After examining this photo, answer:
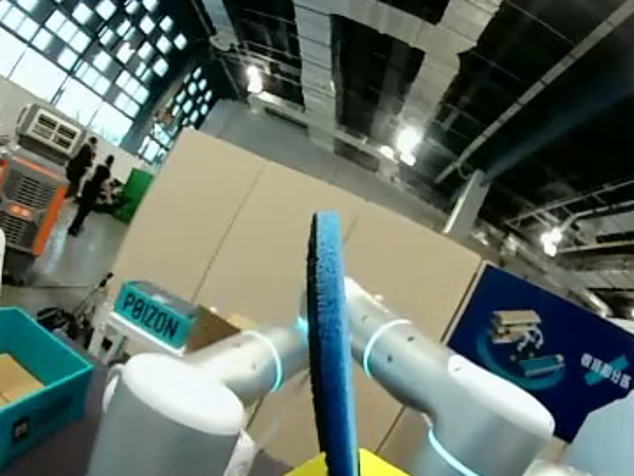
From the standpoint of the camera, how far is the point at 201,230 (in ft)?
8.206

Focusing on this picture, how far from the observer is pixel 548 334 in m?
1.543

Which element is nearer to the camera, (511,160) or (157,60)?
(511,160)

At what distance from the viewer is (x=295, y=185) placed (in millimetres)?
2478

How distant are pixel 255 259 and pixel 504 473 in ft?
7.321

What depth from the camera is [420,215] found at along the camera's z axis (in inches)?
308.15

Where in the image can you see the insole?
(327,390)

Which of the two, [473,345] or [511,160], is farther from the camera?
[511,160]

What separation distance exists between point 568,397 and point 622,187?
5.901 metres

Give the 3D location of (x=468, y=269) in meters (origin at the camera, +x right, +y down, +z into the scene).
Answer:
(0.892, 0.167, 2.071)

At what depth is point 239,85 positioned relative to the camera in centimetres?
854.1

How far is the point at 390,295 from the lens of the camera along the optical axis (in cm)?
216.4

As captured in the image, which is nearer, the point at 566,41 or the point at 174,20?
the point at 566,41

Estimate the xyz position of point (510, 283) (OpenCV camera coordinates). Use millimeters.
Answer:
(1015, 211, 1761)

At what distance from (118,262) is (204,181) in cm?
89.4

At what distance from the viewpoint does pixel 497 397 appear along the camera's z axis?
31.2 cm

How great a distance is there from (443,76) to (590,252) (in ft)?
17.791

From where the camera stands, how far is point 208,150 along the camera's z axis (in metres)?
2.616
